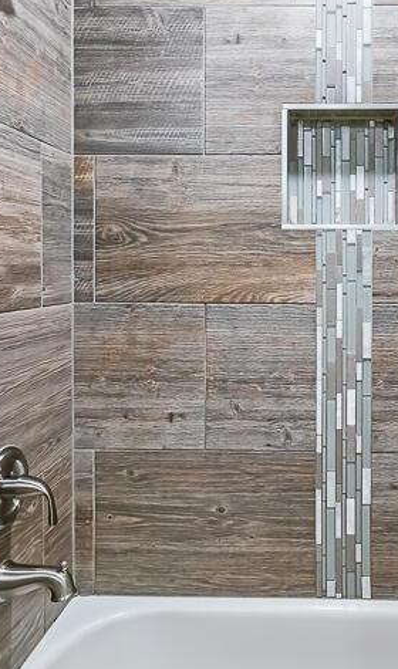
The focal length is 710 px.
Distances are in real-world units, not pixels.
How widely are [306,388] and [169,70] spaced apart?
867mm

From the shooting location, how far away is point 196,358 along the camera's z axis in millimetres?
1785

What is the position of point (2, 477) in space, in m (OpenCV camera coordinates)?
(-0.38, 0.28, 1.43)

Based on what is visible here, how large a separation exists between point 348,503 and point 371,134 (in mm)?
943

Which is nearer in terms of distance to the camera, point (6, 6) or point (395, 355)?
point (6, 6)

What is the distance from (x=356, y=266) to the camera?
1.72 m

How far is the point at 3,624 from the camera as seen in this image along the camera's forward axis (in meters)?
1.47

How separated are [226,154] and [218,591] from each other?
1.10m

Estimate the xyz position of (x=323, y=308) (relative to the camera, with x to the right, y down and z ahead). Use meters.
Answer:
(0.31, -0.06, 1.74)

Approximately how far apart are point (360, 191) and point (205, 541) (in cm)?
98

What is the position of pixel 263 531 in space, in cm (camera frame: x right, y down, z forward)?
(17, 50, 181)

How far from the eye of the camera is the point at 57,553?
176cm

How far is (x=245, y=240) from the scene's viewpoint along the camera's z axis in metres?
1.75

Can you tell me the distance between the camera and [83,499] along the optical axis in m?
1.86

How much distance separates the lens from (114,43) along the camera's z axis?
1.75 metres

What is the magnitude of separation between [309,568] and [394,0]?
4.71ft

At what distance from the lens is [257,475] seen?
1.80 m

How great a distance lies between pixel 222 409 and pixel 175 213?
0.51 meters

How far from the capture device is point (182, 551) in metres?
1.83

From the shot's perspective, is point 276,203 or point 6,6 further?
point 276,203

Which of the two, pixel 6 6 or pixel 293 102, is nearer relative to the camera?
pixel 6 6
